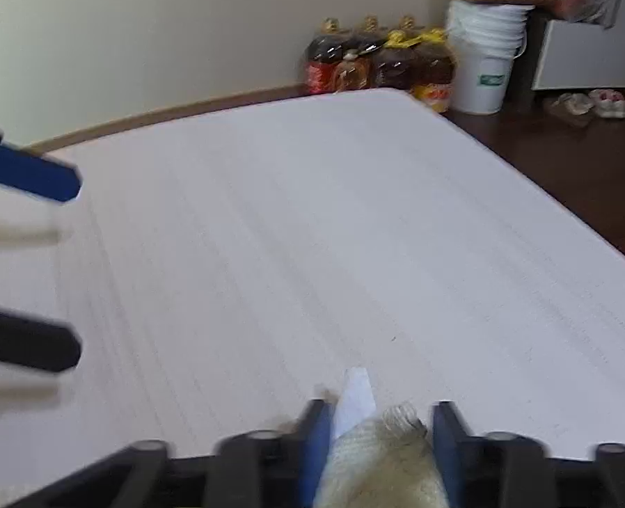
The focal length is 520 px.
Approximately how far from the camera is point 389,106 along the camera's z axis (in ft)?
1.24

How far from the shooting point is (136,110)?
1.63 m

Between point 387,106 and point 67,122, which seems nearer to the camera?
point 387,106

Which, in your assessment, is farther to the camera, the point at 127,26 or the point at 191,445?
the point at 127,26

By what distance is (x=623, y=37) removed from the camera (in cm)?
185.4

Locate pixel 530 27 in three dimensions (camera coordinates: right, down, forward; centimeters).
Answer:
(81.4, -89.9, 175.2)

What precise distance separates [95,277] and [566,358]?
0.701ft

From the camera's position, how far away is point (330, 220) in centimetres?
26.5

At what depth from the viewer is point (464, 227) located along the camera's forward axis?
0.26m

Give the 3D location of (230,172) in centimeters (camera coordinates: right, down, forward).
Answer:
(-4.9, -4.7, 29.9)

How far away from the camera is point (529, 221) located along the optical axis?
0.889 feet

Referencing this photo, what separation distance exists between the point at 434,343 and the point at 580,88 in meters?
2.21

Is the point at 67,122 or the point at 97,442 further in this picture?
the point at 67,122

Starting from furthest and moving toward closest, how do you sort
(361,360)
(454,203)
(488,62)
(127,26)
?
(488,62) > (127,26) > (454,203) > (361,360)

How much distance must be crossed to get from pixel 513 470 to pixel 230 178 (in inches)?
9.59

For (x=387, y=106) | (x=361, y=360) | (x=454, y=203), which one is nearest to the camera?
(x=361, y=360)

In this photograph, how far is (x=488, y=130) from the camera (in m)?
1.78

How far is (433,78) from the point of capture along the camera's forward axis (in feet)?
5.52

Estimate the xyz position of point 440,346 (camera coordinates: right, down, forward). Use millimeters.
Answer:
(51, 37, 202)

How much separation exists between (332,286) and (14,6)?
1.56 meters

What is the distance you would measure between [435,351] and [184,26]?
161.0cm

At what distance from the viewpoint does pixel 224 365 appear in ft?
0.63

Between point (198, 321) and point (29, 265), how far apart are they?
102mm
